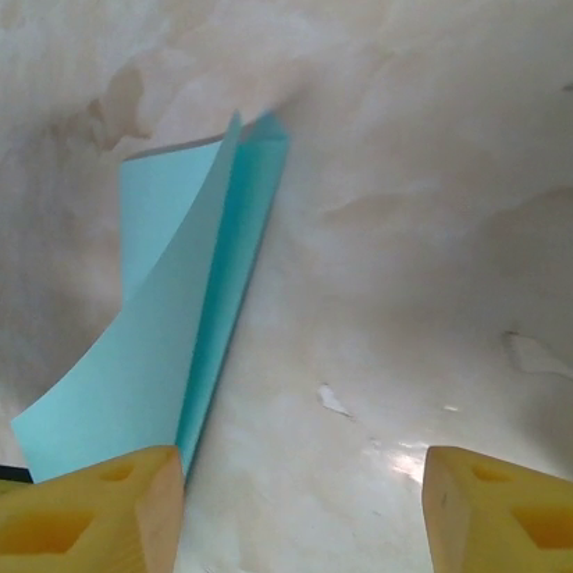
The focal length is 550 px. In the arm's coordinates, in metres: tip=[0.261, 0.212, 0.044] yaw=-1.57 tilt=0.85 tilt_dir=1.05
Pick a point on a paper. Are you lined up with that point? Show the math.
Paper: at (168, 378)
Spot straight below the gripper: (415, 423)
Gap right in the picture ~ -0.071 m
Gap up in the picture ~ 0.000 m
Picture right, in the arm's axes = (cos(yaw), sin(yaw)) = (cos(-1.57), sin(-1.57)) = (0.001, -1.000)
Picture up, in the arm's axes = (-sin(yaw), cos(yaw)) = (1.000, 0.001)
Move = gap right * picture right + gap up * picture up = -0.071 * (0.001, -1.000) + 0.000 * (1.000, 0.001) = (0.000, 0.071) m
Goal = tip + move = (0.261, 0.212) + (0.000, 0.071) = (0.261, 0.283) m
Distance to move = sqrt(0.000**2 + 0.071**2) = 0.071 m
Lined up (within 0.02 m)? 0.071 >= 0.02, so no
